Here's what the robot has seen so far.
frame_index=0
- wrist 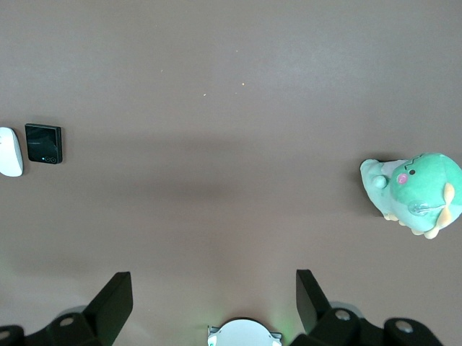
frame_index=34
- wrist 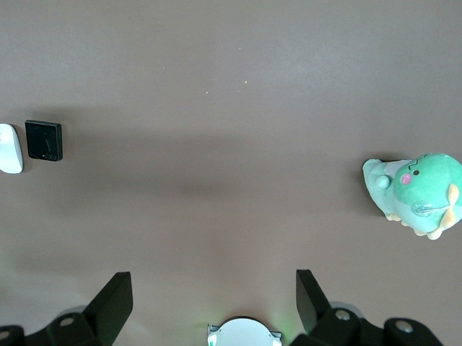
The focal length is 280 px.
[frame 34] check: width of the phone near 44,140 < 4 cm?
no

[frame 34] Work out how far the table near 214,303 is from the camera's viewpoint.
It's roughly 70.6 cm from the lens.

